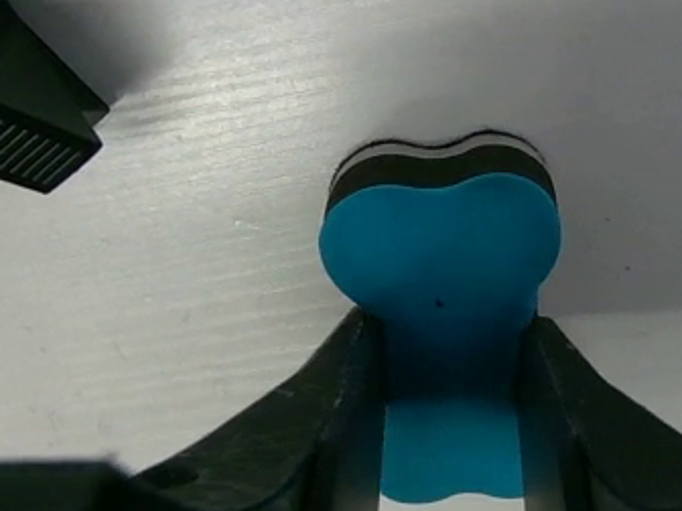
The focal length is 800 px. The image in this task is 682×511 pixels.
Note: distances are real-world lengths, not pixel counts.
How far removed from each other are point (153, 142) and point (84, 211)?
0.069 ft

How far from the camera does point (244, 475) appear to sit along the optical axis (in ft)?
0.254

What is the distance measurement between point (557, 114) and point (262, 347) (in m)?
0.076

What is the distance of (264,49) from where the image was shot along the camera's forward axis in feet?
0.437

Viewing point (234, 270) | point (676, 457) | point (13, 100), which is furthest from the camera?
point (234, 270)

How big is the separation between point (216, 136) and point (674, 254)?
0.283 feet

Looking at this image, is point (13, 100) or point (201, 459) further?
point (13, 100)

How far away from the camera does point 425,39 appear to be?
128 mm

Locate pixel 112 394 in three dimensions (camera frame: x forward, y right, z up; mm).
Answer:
(180, -48, -29)

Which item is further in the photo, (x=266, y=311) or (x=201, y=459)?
(x=266, y=311)

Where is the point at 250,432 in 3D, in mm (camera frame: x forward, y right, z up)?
(92, -10, -20)

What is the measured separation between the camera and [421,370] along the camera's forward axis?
0.461 feet

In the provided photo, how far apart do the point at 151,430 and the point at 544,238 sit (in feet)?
0.336

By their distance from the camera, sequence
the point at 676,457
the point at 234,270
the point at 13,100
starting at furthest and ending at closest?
the point at 234,270 → the point at 13,100 → the point at 676,457

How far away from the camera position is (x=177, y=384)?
0.577ft

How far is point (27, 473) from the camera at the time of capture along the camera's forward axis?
3.7 centimetres

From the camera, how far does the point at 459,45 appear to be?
0.128m

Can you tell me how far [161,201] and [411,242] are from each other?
0.164ft

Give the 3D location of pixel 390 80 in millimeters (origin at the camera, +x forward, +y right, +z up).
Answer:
(133, 8, 29)

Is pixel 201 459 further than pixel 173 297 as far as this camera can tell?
No

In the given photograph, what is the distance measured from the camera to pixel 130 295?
0.540 feet

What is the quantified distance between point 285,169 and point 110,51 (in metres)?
0.035

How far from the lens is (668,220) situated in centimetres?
13.9
